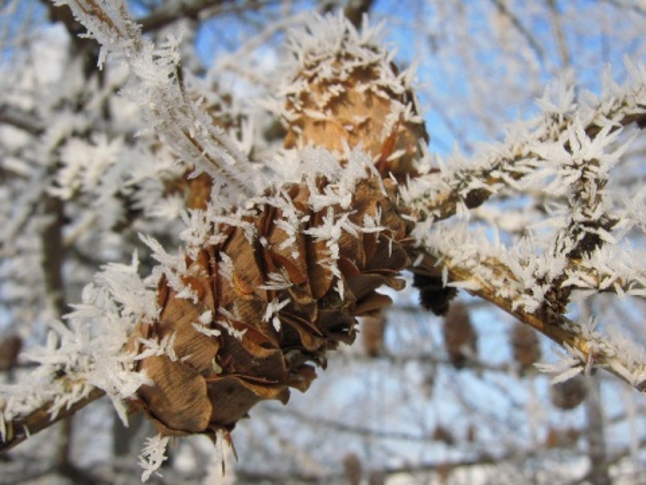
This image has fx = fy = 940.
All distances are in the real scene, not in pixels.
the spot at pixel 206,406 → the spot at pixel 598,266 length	4 cm.
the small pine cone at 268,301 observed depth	9 cm.
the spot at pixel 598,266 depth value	9 cm.
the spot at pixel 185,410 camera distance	9 cm.
